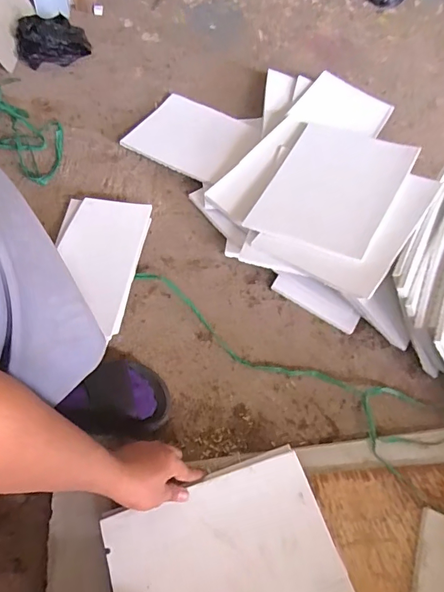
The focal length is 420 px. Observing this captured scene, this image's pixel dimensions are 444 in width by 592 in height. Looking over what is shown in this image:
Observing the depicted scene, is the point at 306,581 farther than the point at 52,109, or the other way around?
the point at 52,109

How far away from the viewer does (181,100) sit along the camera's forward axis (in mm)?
976

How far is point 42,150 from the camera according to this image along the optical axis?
2.819 ft

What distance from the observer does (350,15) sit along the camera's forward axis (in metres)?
1.244

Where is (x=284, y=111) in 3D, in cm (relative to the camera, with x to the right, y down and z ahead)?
(13.7, -41.6, 91.9)

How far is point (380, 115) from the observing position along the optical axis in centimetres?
98.7

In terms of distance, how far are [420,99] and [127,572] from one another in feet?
3.879

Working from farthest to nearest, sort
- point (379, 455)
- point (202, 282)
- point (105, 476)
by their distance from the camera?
point (202, 282), point (379, 455), point (105, 476)

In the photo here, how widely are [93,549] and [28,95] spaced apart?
0.930 meters

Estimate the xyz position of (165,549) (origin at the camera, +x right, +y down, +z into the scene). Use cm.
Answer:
(-7.7, 32.2, 56.7)

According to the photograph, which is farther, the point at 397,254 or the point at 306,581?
the point at 397,254

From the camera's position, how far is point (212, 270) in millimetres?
816

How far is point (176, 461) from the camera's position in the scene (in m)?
0.567

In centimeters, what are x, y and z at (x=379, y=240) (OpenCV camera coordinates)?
(25.7, -9.6, 71.5)

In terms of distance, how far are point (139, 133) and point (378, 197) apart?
534 millimetres

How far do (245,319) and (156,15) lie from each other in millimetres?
951

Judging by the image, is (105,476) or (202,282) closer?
(105,476)

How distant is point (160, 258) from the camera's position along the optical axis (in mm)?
809

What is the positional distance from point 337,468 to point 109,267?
48.6 cm

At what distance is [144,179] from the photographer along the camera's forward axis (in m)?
0.883

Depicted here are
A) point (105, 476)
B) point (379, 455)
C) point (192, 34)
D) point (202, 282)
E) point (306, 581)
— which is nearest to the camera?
point (105, 476)

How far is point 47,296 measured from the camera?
0.427 m

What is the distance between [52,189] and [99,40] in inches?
21.01
